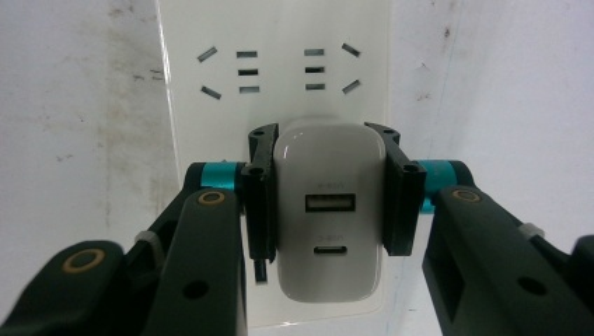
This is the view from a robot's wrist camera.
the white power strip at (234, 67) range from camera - 11.3 cm
